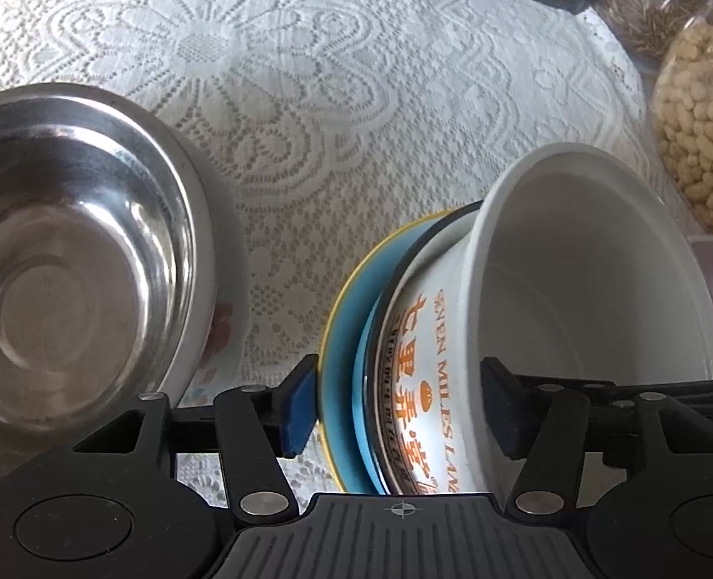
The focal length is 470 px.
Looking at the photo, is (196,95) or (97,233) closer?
(97,233)

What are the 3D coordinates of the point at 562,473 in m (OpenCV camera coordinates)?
(0.032, 0.031, 0.066)

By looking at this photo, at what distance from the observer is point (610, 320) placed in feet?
0.552

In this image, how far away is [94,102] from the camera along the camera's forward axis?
16.6 centimetres

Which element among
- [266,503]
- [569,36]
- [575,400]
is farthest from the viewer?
[569,36]

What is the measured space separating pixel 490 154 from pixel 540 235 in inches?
6.09

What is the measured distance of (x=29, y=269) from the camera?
0.187 meters

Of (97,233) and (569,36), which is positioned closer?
(97,233)

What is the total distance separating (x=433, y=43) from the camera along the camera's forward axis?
1.067 feet

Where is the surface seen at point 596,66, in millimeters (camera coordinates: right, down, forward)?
(233, -218, 377)

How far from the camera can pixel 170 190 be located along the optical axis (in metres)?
0.171

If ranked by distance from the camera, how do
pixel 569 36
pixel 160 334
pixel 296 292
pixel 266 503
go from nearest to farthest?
1. pixel 266 503
2. pixel 160 334
3. pixel 296 292
4. pixel 569 36

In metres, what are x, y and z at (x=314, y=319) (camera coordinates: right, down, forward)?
(-0.020, 0.015, 0.227)

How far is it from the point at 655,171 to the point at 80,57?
46.8 centimetres

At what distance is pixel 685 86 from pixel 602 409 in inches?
14.65

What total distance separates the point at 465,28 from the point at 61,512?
409mm

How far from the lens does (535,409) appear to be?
0.098 metres

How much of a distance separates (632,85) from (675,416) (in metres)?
0.443

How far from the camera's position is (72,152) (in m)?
0.181

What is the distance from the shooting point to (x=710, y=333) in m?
0.137

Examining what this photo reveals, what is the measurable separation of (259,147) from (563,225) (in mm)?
171

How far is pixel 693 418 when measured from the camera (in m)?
0.073

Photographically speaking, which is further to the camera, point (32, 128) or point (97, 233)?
point (97, 233)
